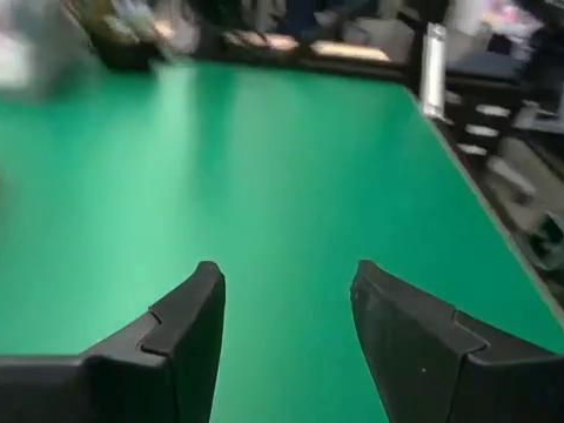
Estimate the distance from the camera to the spot at pixel column 220, row 112. (Unit: millimetres) Tell me briefly.
Answer:
It's roughly 544 mm from the lens.
From this vantage point, how far off is the spot at pixel column 482, row 337? (Unit: millimetres) Tell me briefly.
Answer:
Close to 66 mm.
Length of the straight line joining the spot at pixel column 14, row 71 and the spot at pixel column 482, row 337? (Unit: millimetres) Tell me briefly.
Answer:
Best guess: 546 mm.
which is deeper the spot at pixel column 14, row 71 or the spot at pixel column 432, row 394
Tell me briefly.
Answer:
That would be the spot at pixel column 14, row 71.
depth check: the spot at pixel column 263, row 84 vs the spot at pixel column 13, row 297, which is farther
Tell me briefly.
Answer:
The spot at pixel column 263, row 84 is deeper.
Distance between the spot at pixel column 209, row 274 and the spot at pixel column 432, row 394 please
(Unit: millimetres) Tell me briefly.
Answer:
It's about 54 mm.
